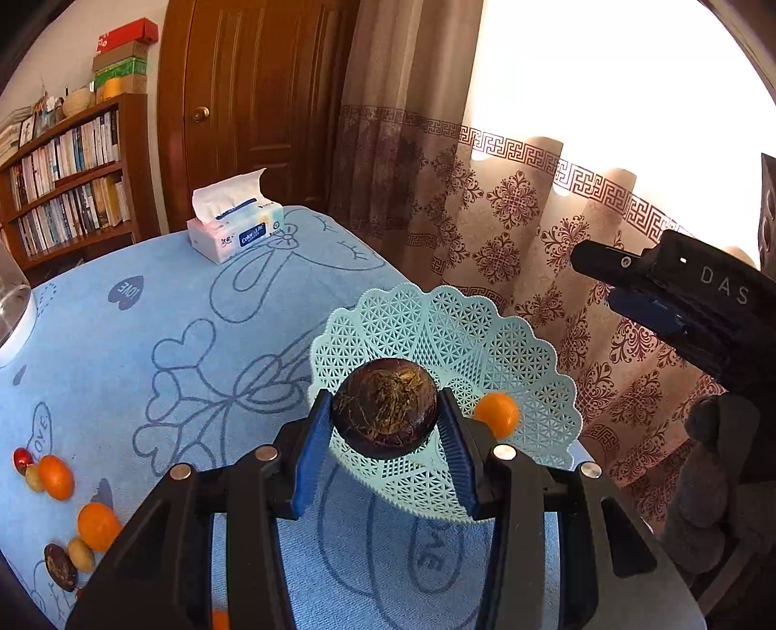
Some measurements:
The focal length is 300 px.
In reality, the larger of the dark brown fruit seen at [383, 407] and the tissue box seen at [246, 226] is the tissue box.
The way the tissue box seen at [246, 226] must go, vertically in the frame, to land at the dark brown fruit seen at [383, 407] is down.
Pushing the dark brown fruit seen at [383, 407] to the tissue box seen at [246, 226] moves it, in depth from the camera, farther
toward the orange seen at [497, 410], the camera-relative depth direction for the tissue box seen at [246, 226]: closer
Carrying the tissue box seen at [246, 226] to the orange seen at [497, 410] means a horizontal move to the right in the frame.
Left/right direction to push the dark brown fruit seen at [383, 407] to the tissue box seen at [246, 226]: left.
